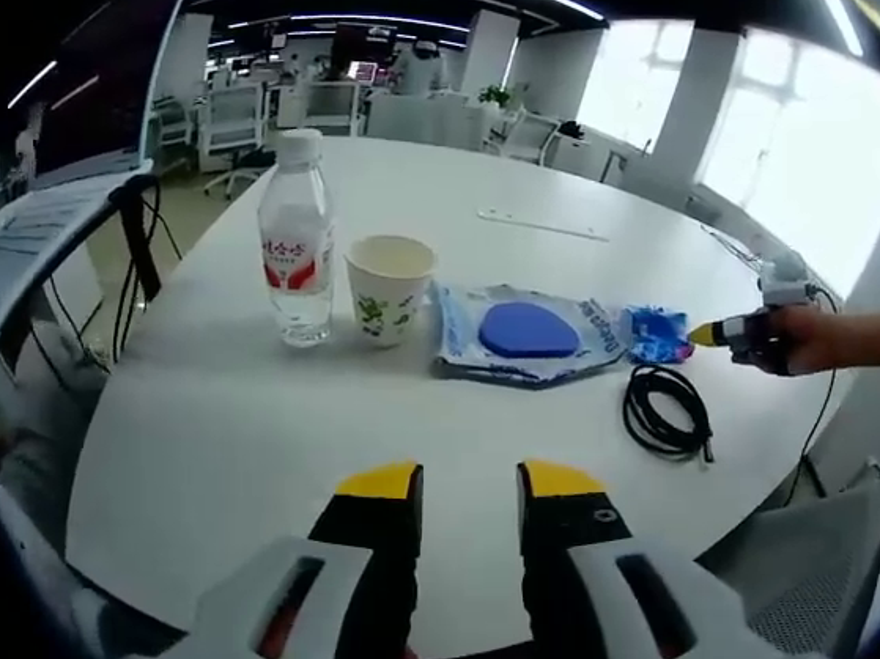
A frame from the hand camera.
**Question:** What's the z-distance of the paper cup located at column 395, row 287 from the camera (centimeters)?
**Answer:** Maybe 24.4 cm.

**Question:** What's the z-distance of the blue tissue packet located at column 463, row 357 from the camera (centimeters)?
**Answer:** Maybe 28.7 cm.

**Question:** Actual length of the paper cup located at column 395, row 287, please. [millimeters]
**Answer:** That's around 95 mm.

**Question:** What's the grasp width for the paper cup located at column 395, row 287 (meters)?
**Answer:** Looks like 0.059 m.

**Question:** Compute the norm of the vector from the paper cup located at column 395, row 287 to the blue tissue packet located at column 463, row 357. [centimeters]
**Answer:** My estimate is 8.7 cm.

